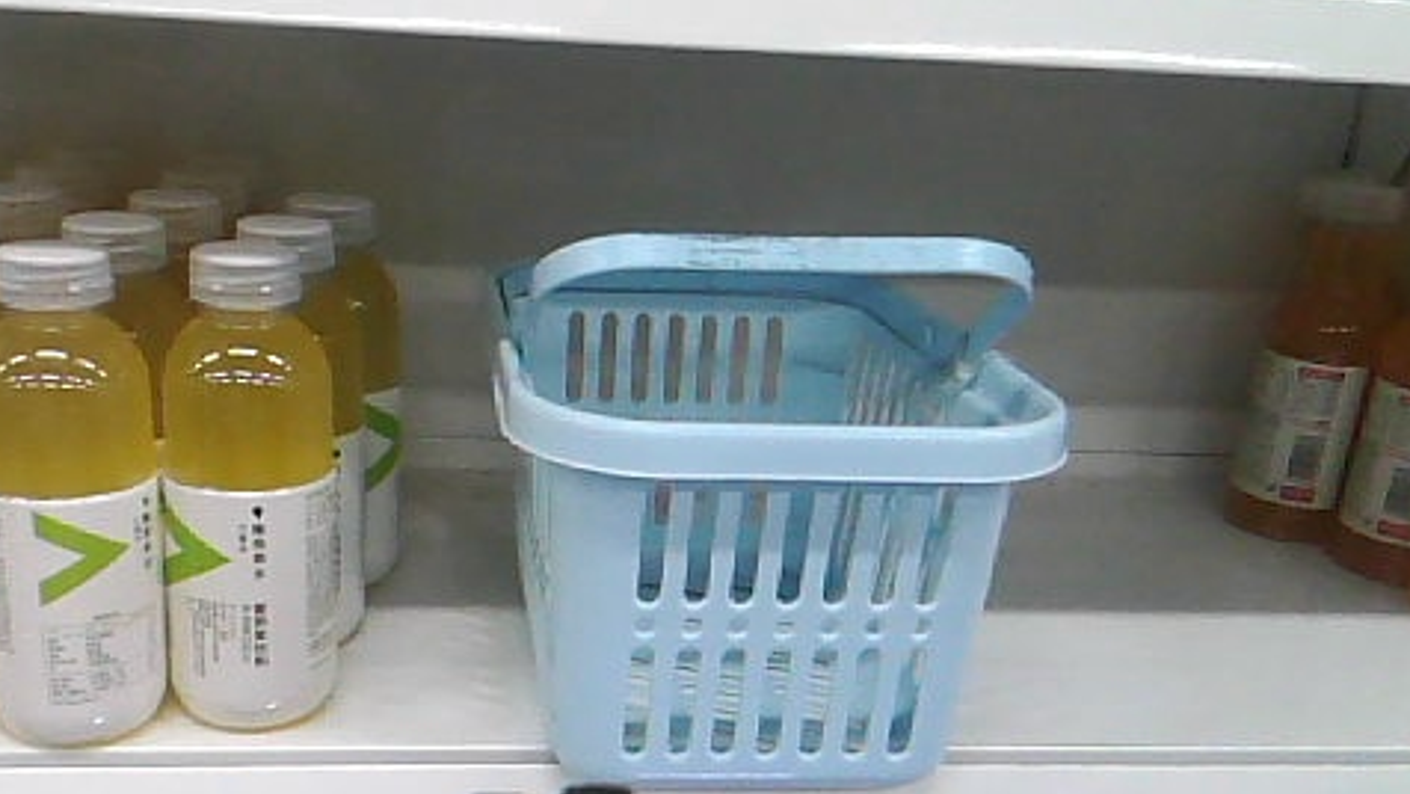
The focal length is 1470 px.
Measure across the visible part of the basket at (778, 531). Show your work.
Actual span ~ 20.1 cm
Edge pixels: (775, 783), (782, 241)
Apparent span = sqrt((782 - 775)**2 + (783 - 241)**2) = 542 px
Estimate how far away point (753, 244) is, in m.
0.48
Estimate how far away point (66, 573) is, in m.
0.53
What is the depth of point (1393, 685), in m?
0.68
